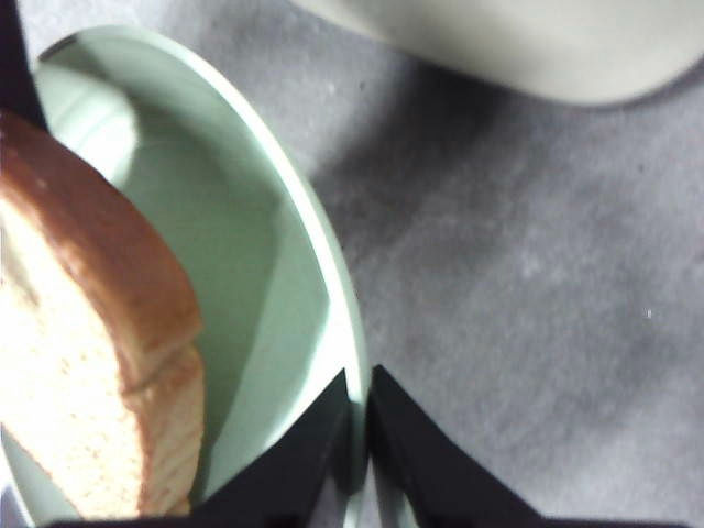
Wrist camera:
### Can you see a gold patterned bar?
No.

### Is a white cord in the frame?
No.

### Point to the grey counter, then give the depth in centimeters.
(x=517, y=253), 22.9 centimeters

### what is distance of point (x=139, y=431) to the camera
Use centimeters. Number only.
13.2

